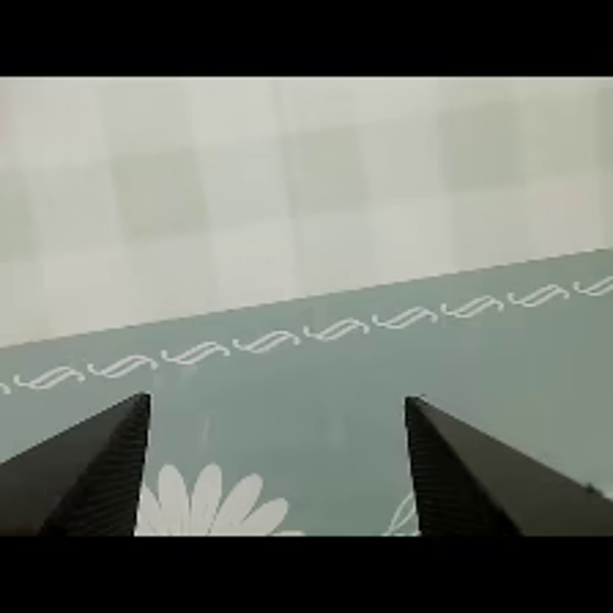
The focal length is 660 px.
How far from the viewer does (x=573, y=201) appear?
1.072ft

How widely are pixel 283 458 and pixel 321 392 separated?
0.124ft

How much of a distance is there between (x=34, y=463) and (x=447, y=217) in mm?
266

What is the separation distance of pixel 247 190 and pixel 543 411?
188mm

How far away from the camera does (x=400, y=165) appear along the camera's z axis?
0.314m

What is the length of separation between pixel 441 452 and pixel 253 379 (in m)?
0.223

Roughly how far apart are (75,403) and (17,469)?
0.766 feet

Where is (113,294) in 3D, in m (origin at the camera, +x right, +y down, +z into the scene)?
(-0.080, -0.011, 0.307)

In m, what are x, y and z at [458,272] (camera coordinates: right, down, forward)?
(0.085, -0.022, 0.325)

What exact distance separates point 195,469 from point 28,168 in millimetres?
160

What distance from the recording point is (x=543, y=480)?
3.39 inches

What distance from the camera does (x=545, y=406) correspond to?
13.35 inches

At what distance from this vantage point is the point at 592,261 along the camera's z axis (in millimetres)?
333

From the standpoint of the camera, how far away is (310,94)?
1.002 ft

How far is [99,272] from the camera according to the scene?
0.305 m

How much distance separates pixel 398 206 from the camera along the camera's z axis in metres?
0.317

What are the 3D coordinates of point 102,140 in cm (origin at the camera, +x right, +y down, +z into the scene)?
(-8.3, -8.0, 29.8)

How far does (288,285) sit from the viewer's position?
0.316m
